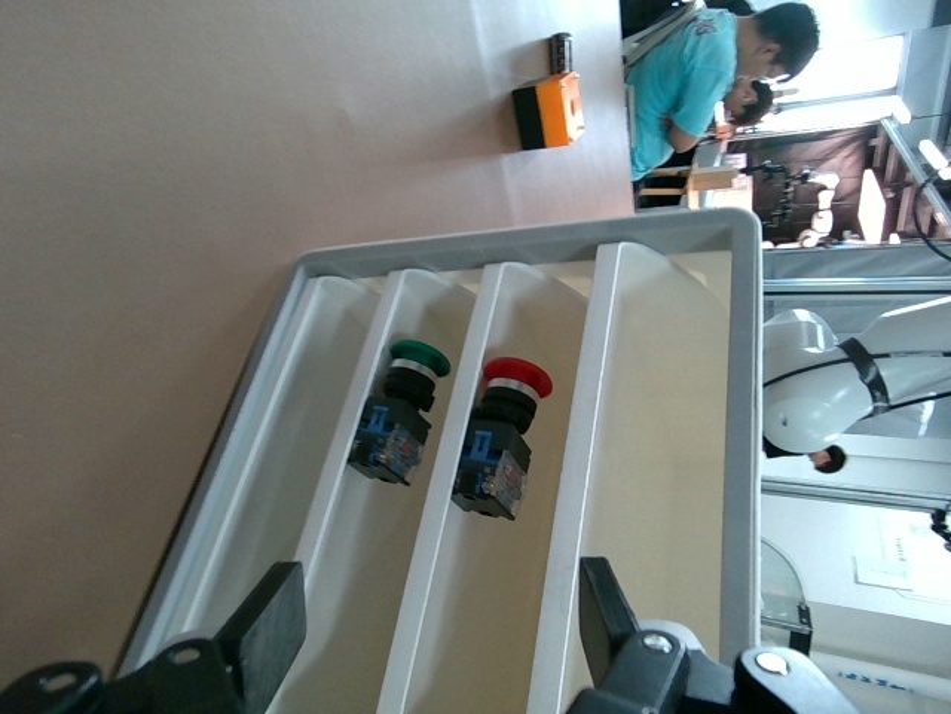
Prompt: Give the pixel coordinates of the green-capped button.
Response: <400, 414>

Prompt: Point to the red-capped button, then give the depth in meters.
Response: <501, 441>, 0.282 m

